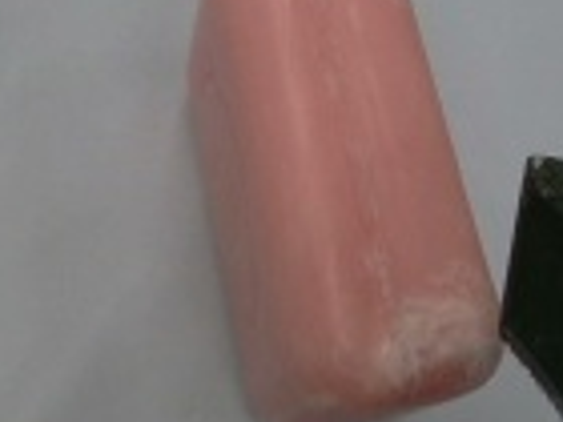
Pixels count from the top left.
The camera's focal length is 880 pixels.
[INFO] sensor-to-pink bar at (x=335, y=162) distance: 0.124 m
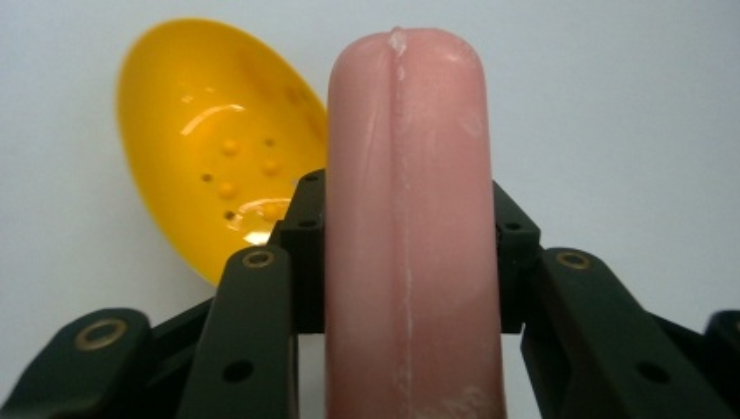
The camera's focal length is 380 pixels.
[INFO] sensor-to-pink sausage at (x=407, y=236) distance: 0.069 m
